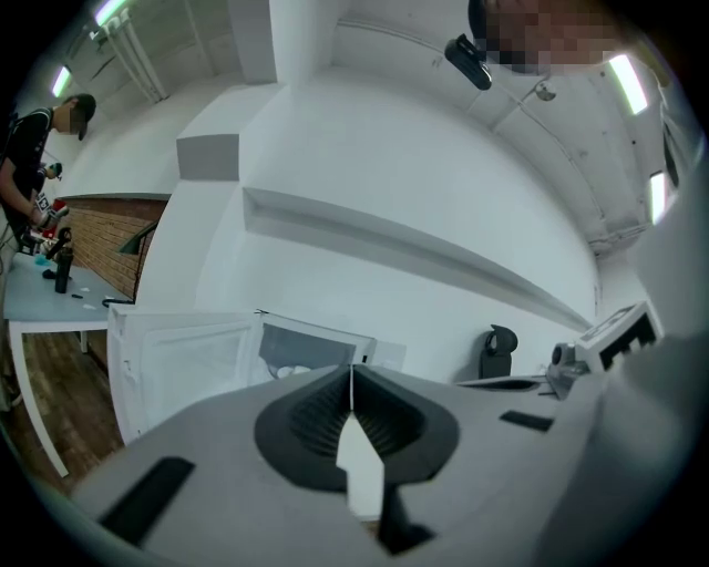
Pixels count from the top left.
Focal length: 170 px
Is the point at (363,161) at less than 200 cm from the camera? Yes or no? -> Yes.
Depth check: which is nearer the camera, the point at (248,216) or the point at (222,203)? -> The point at (222,203).
What is the distance between the camera and the point at (412,348), in cm? -> 79 cm.
Give me the direct distance from the point at (353,235) to the point at (363,161). (in cm) -> 37 cm.
Report the point-to-point distance between the point at (248,216) and the point at (222,203). (in cm) -> 17 cm.
distance from camera to the point at (396,309), in cm? -> 80 cm.
